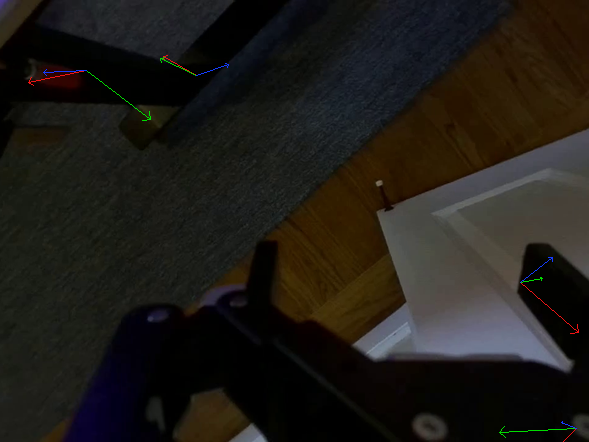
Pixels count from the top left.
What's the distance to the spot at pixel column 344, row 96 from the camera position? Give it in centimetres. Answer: 123 centimeters
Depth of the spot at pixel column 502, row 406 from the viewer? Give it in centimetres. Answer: 8 centimeters
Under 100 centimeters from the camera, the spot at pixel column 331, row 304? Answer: no
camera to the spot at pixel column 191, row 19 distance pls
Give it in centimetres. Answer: 124 centimeters
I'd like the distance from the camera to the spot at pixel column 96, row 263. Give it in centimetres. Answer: 141 centimeters
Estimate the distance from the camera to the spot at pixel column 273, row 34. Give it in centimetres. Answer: 121 centimeters
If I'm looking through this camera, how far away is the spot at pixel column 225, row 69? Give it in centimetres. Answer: 124 centimeters
